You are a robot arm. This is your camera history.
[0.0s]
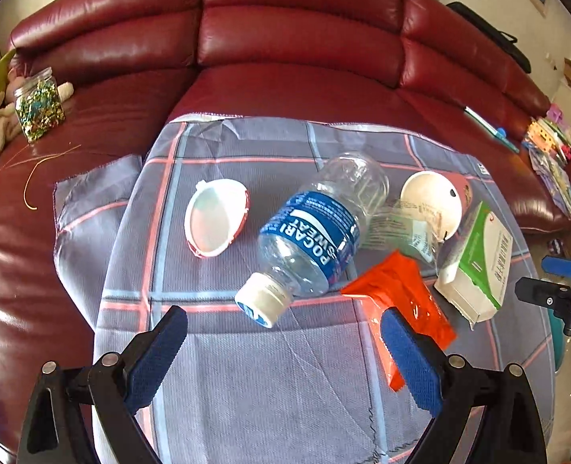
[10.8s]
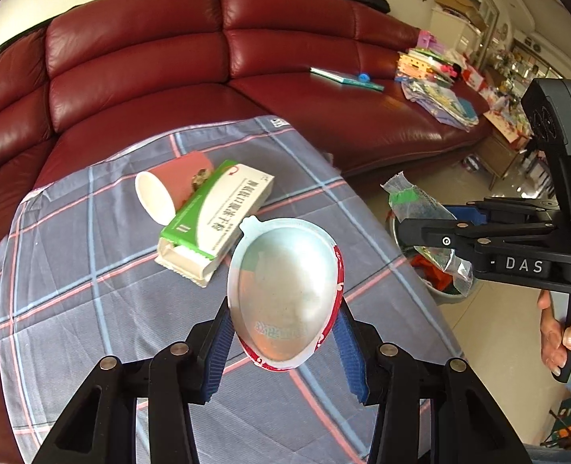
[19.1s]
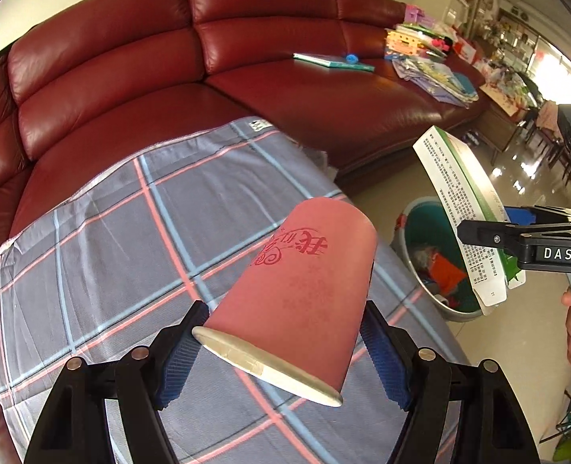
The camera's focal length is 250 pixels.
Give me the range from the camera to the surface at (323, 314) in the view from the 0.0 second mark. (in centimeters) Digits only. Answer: 18.3
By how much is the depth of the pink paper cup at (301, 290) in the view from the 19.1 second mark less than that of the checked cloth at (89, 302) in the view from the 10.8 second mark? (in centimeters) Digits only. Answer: 11.8
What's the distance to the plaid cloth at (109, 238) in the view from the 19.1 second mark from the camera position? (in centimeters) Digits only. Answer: 25.0
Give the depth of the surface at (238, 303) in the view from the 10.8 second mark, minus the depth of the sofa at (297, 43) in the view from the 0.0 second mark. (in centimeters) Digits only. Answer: -49.3
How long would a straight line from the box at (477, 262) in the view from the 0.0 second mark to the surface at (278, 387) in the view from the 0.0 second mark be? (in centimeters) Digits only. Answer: 22.0
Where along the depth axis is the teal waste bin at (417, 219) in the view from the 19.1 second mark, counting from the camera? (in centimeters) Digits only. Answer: 42.5
